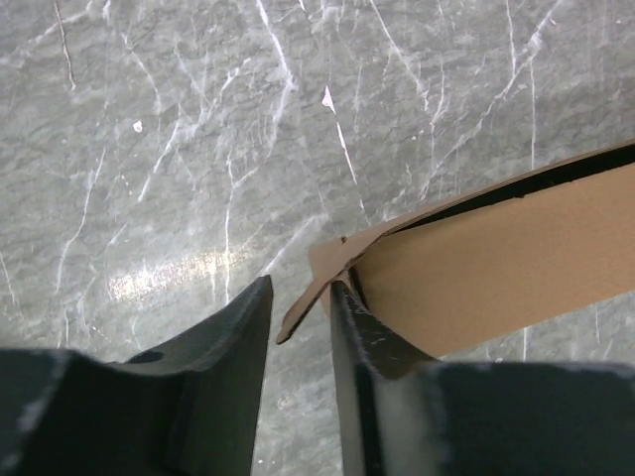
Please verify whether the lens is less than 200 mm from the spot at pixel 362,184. no
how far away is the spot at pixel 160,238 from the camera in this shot 13.5 in
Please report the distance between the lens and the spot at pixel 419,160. 14.8 in
